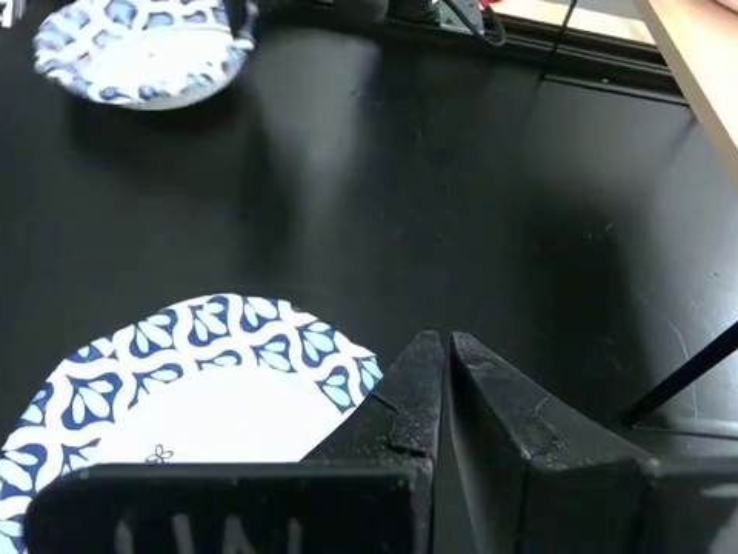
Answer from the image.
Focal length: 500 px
Is the camera closer to the spot at (x=205, y=388) than to the spot at (x=414, y=56)?
Options: Yes | No
Yes
Does the spot at (x=575, y=66) appear deeper in the image than the spot at (x=551, y=170)?
Options: No | Yes
Yes
Which lies at the greater depth: the spot at (x=42, y=228) or the spot at (x=148, y=106)?
Options: the spot at (x=42, y=228) | the spot at (x=148, y=106)
the spot at (x=148, y=106)
What's the range from the camera to the spot at (x=701, y=197)?
Options: 30.5 cm | 68.0 cm | 45.6 cm
45.6 cm
